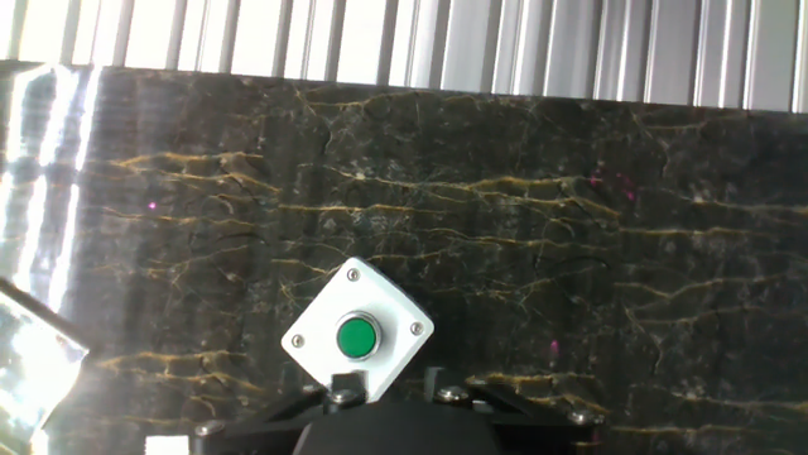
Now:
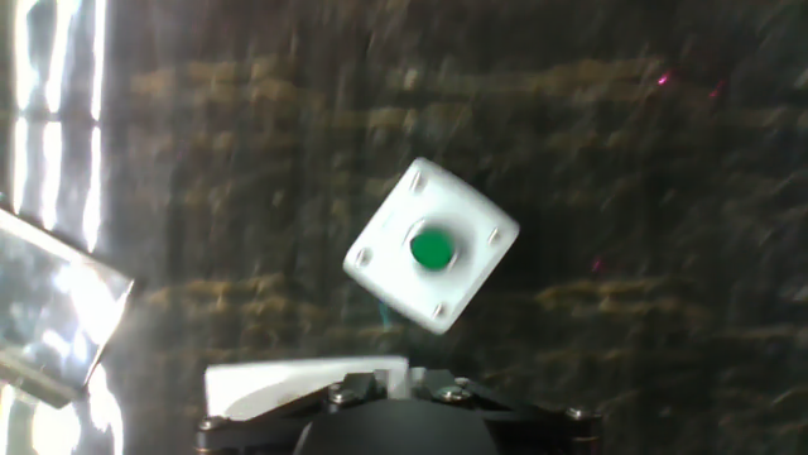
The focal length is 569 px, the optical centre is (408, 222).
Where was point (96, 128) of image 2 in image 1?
[75, 201]
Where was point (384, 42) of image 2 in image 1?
[338, 147]
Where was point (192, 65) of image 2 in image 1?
[166, 154]
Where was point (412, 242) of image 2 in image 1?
[340, 330]
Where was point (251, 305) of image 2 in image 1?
[195, 378]
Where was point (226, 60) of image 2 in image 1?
[199, 148]
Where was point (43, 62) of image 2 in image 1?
[34, 140]
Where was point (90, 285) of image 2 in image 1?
[48, 347]
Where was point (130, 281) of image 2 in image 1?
[86, 349]
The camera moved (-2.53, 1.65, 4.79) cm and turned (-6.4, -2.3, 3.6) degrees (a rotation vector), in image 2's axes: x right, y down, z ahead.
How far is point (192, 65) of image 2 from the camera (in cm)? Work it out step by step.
In image 1: (166, 154)
Lens distortion: small
Corrected for the turn = (166, 154) rotated by (6.4, 2.3, -3.6) degrees = (183, 105)
Shift in y = 105 - 65 = 40 px
Pixels from centre = 105 - 222 = -117 px
Depth = (focal length × move down - pixels from centre × move ahead) / shift = (569 × 1.65 - (-117) × 4.79) / 40 = (938.85 - (-560.43)) / 40 = 1499.28 / 40 = 37.5 cm
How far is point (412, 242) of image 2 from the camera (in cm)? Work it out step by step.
In image 1: (340, 330)
Lens distortion: small
Corrected for the turn = (340, 330) rotated by (6.4, 2.3, -3.6) degrees = (369, 268)
Shift in x = 369 - 412 = -43 px
Pixels from centre = 369 - 408 = -39 px
Depth = (focal length × move right - pixels from centre × move ahead) / shift = (569 × (-2.53) - (-39) × 4.79) / (-43) = (-1439.57 - (-186.81)) / (-43) = -1252.76 / (-43) = 29.1 cm
